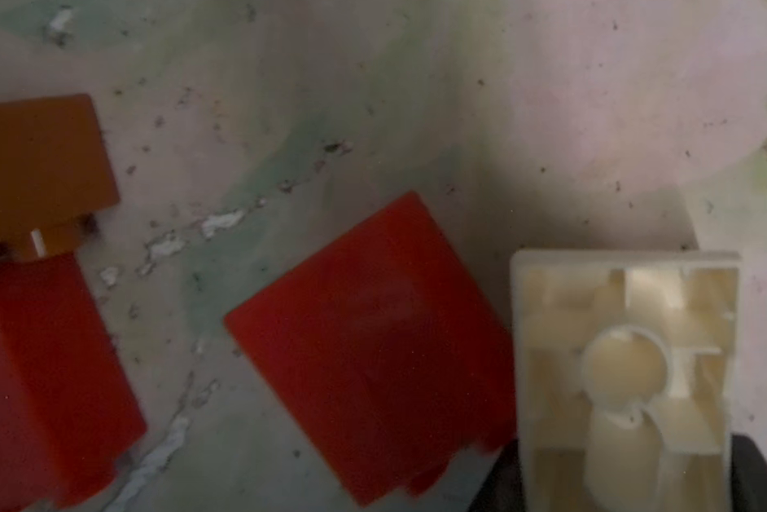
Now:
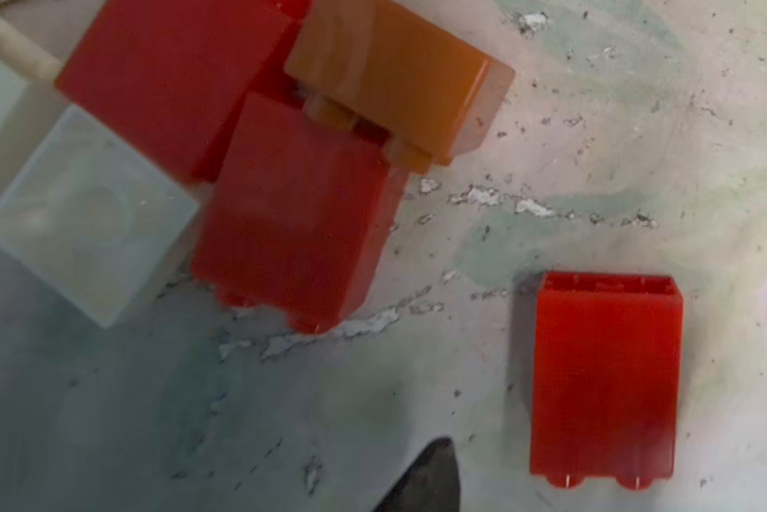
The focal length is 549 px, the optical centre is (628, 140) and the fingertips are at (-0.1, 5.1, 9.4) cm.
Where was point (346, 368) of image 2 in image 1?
[183, 495]
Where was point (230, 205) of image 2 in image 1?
out of view
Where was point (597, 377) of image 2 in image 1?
[361, 361]
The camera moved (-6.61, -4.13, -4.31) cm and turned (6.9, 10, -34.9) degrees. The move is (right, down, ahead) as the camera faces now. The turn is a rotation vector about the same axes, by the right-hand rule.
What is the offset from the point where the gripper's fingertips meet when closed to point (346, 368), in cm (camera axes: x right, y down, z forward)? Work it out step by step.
In image 1: (183, 495)
Lens distortion: small
With the camera's turn undone = (183, 495) rotated by (-6.9, -10, 34.9) degrees = (-237, 225)
Parallax in x = -237 - 346 = -583 px
Pixels from centre = -237 - 628 = -865 px
Depth = (focal length * move right - pixels from centre * move ahead) / parallax = (549 * (-6.61) - (-865) * (-4.31)) / (-583) = (-3628.89 - 3728.15) / (-583) = -7357.04 / (-583) = 12.6 cm
Right of the camera: about -6.4 cm
Down from the camera: about 4.8 cm
From the fingertips = (right, down, depth) - fingertips = (-6.4, 4.8, 12.6) - (-0.1, 5.1, 9.4) = (-6.3, -0.3, 3.2) cm
Would closing now pinch that exact spot? no
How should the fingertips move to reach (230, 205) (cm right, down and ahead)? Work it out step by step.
In image 1: out of view, so can't triangulate
Depth: about 11.2 cm
Right of the camera = (x - centre x) * depth / focal length = (230 - 628) * 11.2 / 549 = -8.1 cm
Down from the camera = (y - centre y) * depth / focal length = (205 - 140) * 11.2 / 549 = 1.3 cm
From the fingertips = (right, down, depth) - fingertips = (-8.1, 1.3, 11.2) - (-0.1, 5.1, 9.4) = (-8.0, -3.8, 1.8) cm
Would closing now pinch that exact spot? no
